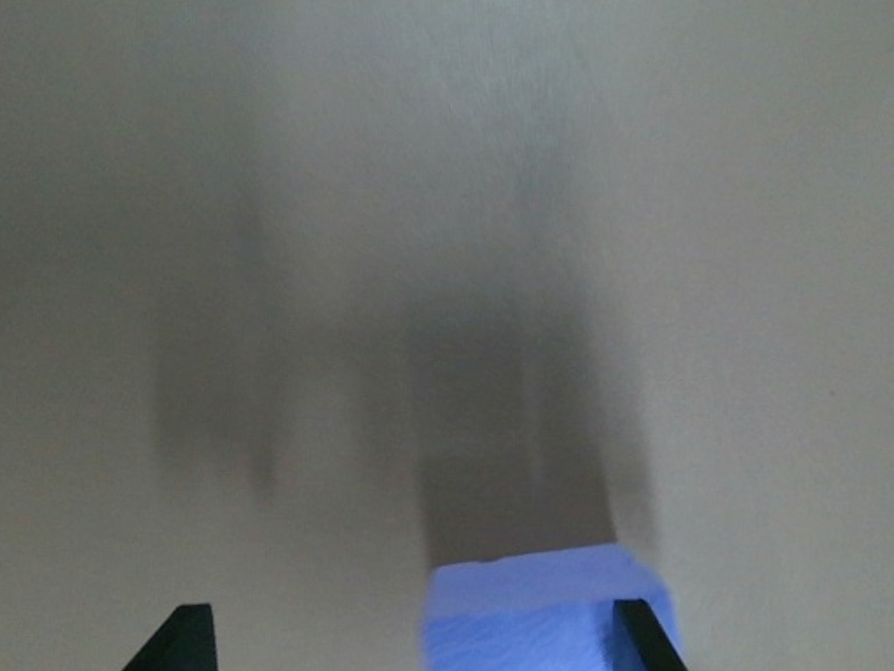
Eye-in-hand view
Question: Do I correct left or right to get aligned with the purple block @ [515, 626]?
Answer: Right

